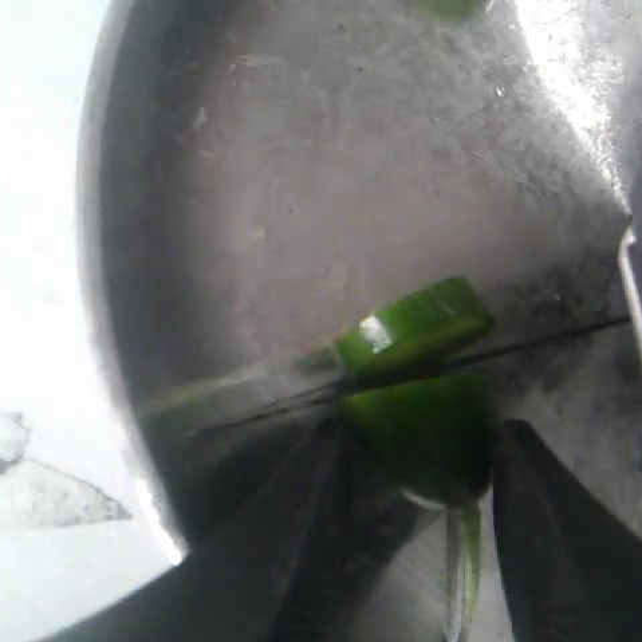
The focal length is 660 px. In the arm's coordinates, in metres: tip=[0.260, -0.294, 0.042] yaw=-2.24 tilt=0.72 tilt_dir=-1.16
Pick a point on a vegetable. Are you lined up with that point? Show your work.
Vegetable: pixel (440, 429)
Spot straight below the gripper: (425, 468)
Gap right in the image ≈ -0.001 m
Gap up in the image ≈ 0.006 m
Image right, in the arm's axes = (cos(yaw), sin(yaw)) = (cos(-2.24), sin(-2.24)) = (-0.620, -0.784)
Image up, in the arm's axes = (-sin(yaw), cos(yaw)) = (0.784, -0.620)
Move = gap right · image right + gap up · image up = -0.001 · (-0.620, -0.784) + 0.006 · (0.784, -0.620) = (0.005, -0.003) m
Target = tip + move = (0.260, -0.294) + (0.005, -0.003) = (0.265, -0.297) m
Length of the move = √(0.005² + (-0.003)²) = 0.006 m
Lined up (within 0.02 m)? 0.006 < 0.02, so yes
